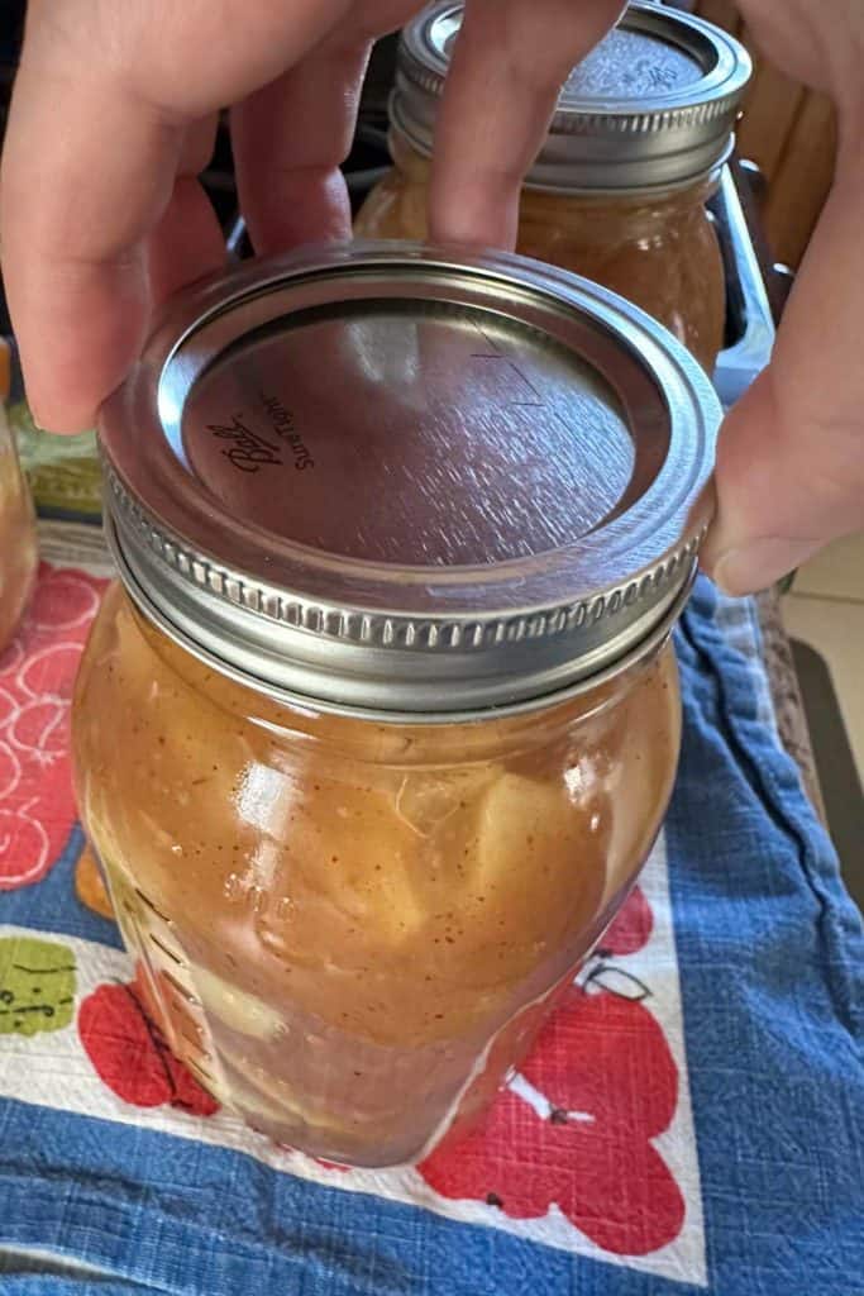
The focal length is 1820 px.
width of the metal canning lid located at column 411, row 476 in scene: 9.0 centimetres.
